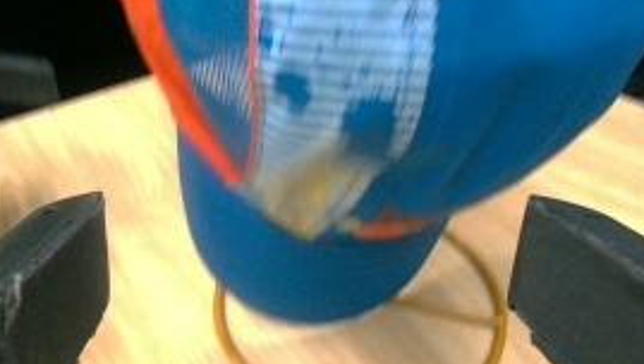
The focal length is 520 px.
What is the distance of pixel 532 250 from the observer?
0.095 metres

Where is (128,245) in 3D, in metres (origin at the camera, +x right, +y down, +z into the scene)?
(-0.128, 0.042, 0.329)

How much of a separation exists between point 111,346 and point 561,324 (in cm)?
24.2

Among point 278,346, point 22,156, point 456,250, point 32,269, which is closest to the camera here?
point 32,269

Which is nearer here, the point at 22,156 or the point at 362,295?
the point at 362,295

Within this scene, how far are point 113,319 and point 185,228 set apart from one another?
8.2 cm

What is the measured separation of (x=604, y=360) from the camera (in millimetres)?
79

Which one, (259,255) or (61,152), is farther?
(61,152)

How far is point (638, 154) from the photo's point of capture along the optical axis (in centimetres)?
41.5

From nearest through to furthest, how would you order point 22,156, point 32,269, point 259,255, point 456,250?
point 32,269
point 259,255
point 456,250
point 22,156

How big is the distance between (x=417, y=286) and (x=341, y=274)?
3.37 inches

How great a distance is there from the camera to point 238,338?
0.273 m

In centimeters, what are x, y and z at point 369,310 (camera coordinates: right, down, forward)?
(2.4, 6.7, 27.3)

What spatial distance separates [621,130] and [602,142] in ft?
0.084

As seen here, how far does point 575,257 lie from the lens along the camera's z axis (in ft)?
0.278

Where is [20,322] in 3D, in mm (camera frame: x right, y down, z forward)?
(-38, 18, 61)

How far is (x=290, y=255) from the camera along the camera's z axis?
224 mm

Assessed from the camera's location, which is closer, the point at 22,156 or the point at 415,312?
the point at 415,312

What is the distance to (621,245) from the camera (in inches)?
3.15

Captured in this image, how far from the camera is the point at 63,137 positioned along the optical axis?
43.5 centimetres

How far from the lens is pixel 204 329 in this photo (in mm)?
277

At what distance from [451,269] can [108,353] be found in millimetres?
200

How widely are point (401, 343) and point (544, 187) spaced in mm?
174
